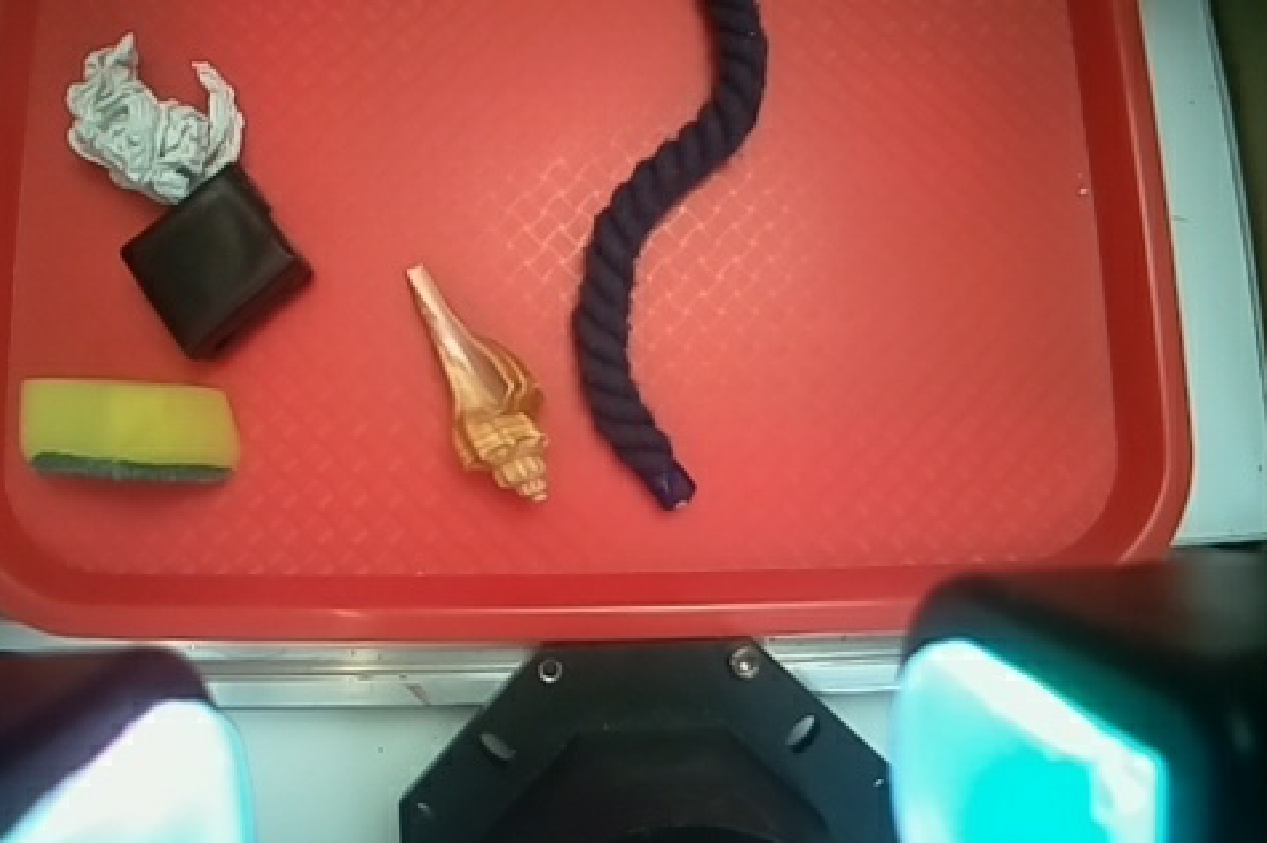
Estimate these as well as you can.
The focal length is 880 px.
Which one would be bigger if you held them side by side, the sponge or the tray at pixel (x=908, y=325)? tray
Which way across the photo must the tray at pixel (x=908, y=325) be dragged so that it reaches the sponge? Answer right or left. left
